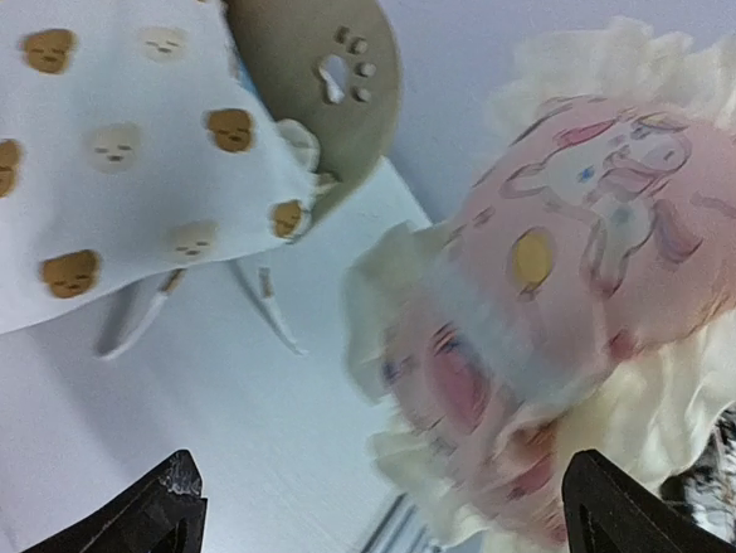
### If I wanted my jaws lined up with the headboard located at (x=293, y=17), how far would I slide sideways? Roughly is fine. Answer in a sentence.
The TCP must translate sideways to align with the headboard located at (x=293, y=17), by 10 centimeters left.

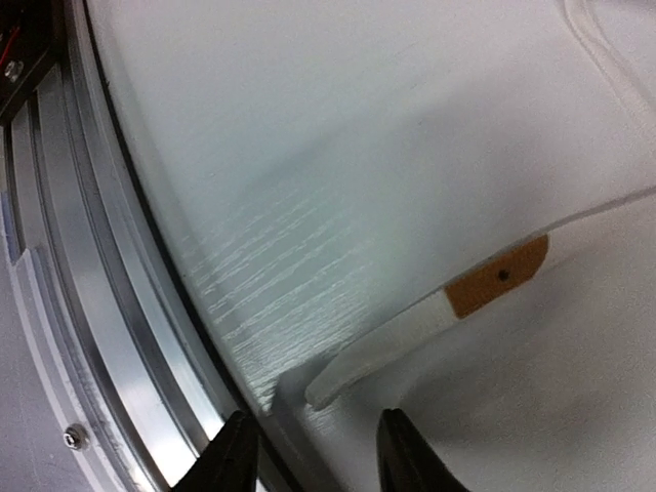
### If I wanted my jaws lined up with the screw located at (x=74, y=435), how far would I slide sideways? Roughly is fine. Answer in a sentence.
The TCP must translate sideways to align with the screw located at (x=74, y=435), by 11 centimeters left.

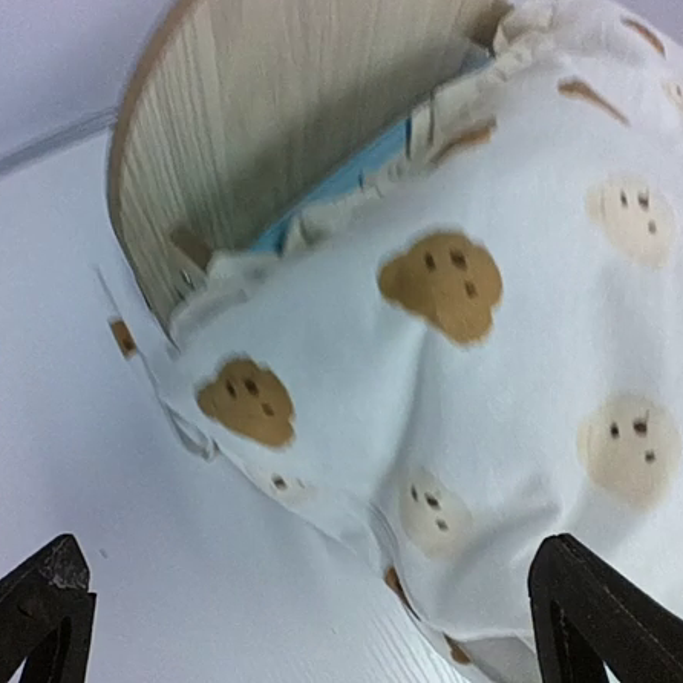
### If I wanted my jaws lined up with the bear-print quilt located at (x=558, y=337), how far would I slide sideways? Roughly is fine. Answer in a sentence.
The TCP must translate sideways to align with the bear-print quilt located at (x=558, y=337), by 7 centimeters right.

